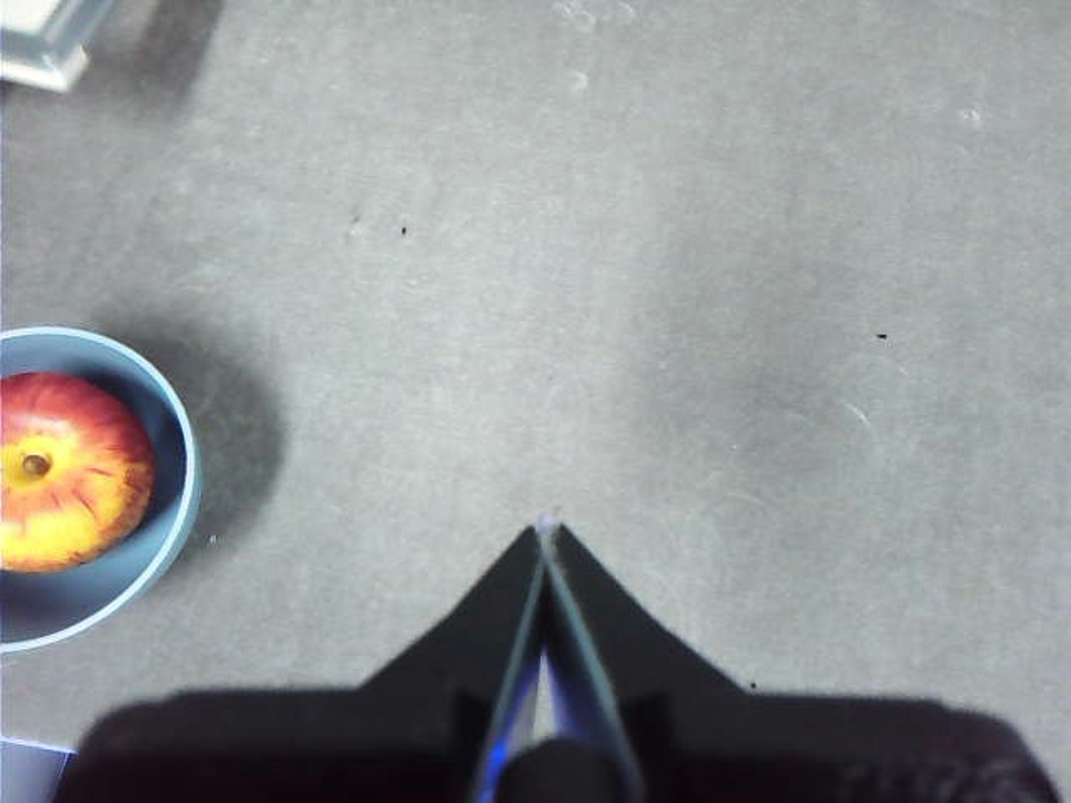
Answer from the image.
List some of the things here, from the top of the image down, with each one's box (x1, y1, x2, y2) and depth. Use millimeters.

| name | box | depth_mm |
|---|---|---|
| blue bowl | [0, 326, 201, 652] | 292 |
| red and yellow apple | [0, 371, 154, 572] | 274 |

